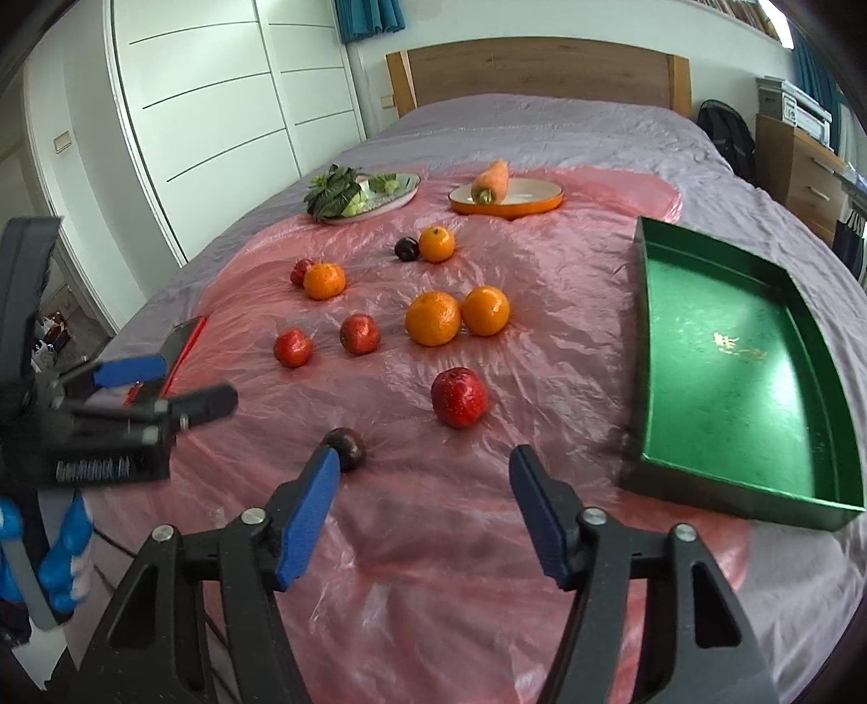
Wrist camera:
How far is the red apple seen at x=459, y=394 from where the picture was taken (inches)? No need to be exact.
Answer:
7
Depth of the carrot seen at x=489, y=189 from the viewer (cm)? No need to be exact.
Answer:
40
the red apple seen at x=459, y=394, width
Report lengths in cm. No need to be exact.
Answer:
3
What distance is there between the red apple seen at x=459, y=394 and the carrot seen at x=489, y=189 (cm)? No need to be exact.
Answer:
33
